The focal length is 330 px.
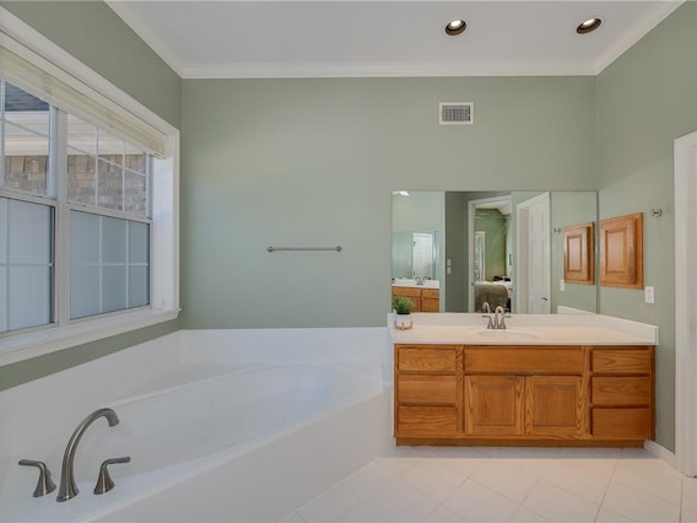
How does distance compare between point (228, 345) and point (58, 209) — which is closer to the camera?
point (58, 209)

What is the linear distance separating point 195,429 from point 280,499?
82cm

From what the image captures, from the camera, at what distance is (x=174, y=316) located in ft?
8.51

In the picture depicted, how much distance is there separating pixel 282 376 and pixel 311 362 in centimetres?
27

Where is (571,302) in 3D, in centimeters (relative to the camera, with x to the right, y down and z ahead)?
(179, 33, 258)

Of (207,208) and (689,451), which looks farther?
(207,208)

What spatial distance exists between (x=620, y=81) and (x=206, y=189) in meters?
3.22

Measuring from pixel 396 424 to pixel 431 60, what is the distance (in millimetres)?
2659

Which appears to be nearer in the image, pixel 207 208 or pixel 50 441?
pixel 50 441

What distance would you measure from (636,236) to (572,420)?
131 centimetres

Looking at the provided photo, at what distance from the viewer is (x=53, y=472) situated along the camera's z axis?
1447 mm

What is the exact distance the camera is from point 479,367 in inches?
83.0

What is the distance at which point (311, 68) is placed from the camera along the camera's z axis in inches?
103

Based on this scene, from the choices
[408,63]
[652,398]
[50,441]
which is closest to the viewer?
[50,441]

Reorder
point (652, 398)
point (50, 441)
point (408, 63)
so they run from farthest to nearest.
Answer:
point (408, 63) → point (652, 398) → point (50, 441)

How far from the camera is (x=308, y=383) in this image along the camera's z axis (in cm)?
241

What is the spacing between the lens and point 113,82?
6.55ft

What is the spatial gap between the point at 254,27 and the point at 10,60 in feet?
4.31

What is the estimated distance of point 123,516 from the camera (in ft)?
3.80

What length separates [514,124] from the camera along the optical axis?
2606 mm

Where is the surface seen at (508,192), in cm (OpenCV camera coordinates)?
(131, -57, 264)

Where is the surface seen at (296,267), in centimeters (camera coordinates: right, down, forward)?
(-42, 4, 270)

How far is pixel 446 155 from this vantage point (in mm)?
2649
